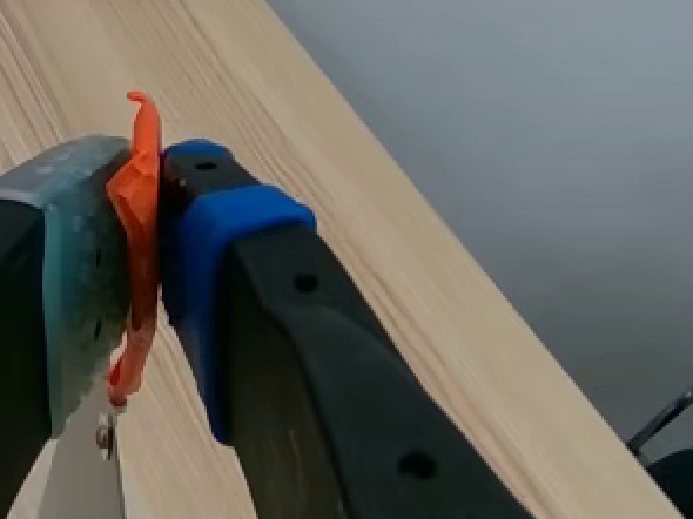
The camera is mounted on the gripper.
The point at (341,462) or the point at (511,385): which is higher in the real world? the point at (341,462)
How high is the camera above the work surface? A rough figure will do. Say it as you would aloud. thirty-seven centimetres
